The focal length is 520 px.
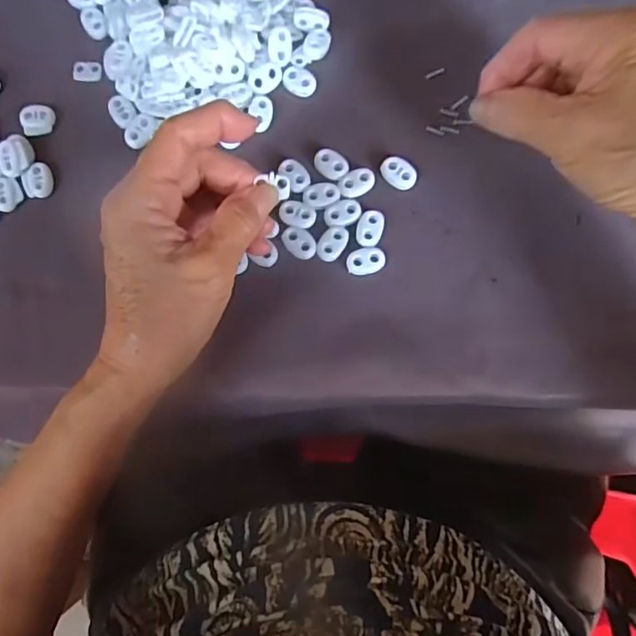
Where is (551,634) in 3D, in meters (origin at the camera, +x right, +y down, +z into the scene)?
(0.132, 0.181, 0.296)

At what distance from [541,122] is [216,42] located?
0.19 meters

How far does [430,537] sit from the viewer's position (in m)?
0.30

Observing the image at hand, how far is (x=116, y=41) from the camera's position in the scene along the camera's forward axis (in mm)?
347

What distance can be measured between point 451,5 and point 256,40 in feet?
0.42

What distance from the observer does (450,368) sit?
1.035 feet

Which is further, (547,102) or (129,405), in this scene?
(547,102)

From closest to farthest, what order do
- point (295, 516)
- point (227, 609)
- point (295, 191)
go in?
point (227, 609) < point (295, 516) < point (295, 191)

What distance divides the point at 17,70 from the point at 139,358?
251 mm

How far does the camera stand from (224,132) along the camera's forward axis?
9.97 inches

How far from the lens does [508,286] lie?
1.087ft

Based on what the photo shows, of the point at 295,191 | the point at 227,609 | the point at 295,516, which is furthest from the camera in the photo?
the point at 295,191

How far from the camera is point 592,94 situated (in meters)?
0.27

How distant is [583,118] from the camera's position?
0.882 ft

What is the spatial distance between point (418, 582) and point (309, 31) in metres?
0.34

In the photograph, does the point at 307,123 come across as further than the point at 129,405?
Yes

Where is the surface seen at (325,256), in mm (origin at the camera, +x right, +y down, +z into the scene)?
(3, -35, 327)

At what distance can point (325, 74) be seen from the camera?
363 millimetres

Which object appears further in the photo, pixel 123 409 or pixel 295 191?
pixel 295 191

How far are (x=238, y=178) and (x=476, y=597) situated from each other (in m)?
0.25

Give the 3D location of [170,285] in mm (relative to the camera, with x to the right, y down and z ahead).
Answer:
(-67, -14, 232)

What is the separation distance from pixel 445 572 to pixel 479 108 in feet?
0.82

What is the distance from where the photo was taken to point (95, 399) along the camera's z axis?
0.23m
